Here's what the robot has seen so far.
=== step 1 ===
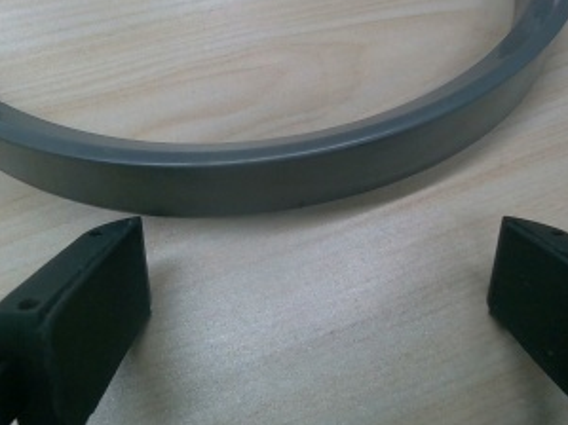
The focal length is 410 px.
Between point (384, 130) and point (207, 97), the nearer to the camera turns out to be point (384, 130).
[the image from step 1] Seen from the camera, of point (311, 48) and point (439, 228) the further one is point (311, 48).
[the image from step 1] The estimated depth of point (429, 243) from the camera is 0.109 m.
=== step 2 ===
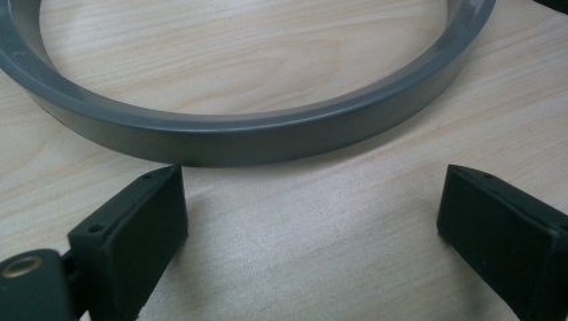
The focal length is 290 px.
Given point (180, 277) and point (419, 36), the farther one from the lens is point (419, 36).
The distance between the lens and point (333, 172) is 0.109 m.
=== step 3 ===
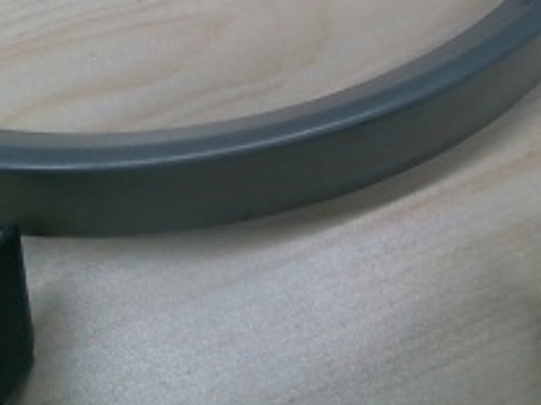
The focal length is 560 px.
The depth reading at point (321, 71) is 0.128 m.
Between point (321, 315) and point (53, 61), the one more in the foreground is point (321, 315).
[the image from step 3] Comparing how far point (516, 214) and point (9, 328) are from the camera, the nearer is point (9, 328).
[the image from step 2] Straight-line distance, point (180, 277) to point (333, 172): 0.064 m.
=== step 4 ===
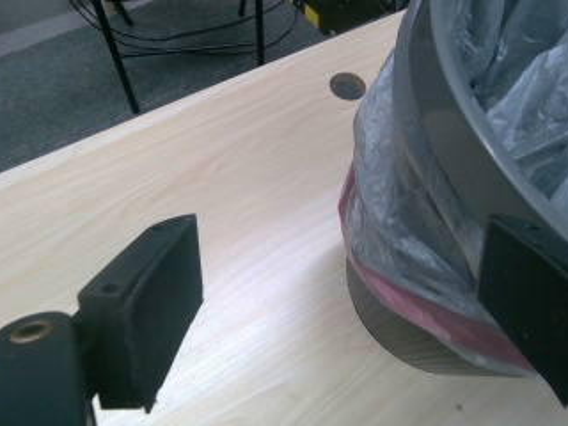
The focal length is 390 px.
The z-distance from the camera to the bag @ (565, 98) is 0.222 m.
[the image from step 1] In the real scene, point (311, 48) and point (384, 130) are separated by 0.060 m, point to point.
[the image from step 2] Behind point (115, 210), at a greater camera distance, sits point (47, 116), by 0.055 m.
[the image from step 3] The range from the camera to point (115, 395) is 0.092 m.
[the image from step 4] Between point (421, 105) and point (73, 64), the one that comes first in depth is point (421, 105).
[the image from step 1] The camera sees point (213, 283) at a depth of 0.103 m.
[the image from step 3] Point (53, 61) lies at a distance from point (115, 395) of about 0.076 m.
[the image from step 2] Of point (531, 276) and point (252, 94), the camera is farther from point (252, 94).
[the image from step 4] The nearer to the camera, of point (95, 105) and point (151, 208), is point (151, 208).
